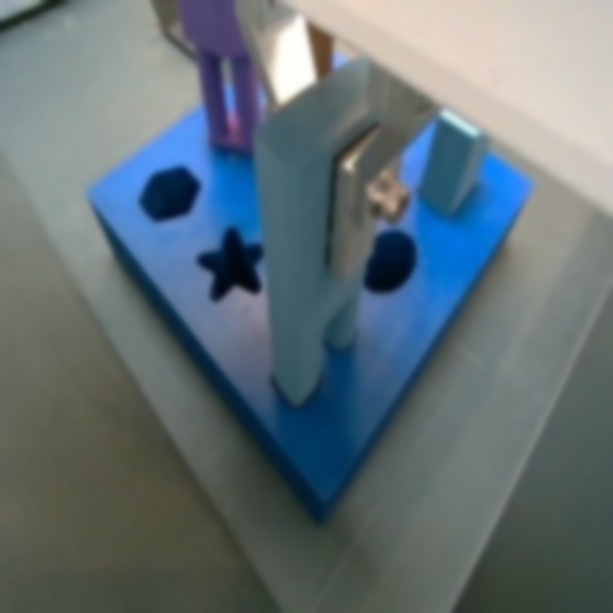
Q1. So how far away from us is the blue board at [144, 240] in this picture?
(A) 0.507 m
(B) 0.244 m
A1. B

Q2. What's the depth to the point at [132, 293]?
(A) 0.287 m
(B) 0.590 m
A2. A

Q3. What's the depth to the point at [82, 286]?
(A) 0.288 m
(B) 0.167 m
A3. A

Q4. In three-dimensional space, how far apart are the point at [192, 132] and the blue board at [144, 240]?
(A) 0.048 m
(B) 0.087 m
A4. B

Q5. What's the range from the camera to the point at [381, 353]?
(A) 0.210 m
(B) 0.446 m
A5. A

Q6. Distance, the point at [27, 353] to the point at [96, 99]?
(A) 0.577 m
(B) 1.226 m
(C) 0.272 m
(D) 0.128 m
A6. C

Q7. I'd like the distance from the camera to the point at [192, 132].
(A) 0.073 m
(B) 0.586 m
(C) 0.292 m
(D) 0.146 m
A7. C

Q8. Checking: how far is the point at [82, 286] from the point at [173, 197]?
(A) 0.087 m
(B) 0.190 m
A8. A

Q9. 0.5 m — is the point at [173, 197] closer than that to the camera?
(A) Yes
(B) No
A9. A

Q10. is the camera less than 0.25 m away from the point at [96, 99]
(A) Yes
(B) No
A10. B

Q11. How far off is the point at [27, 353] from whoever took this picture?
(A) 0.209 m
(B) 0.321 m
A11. A

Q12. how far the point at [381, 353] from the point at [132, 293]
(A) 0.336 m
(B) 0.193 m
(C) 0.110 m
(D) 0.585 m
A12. B

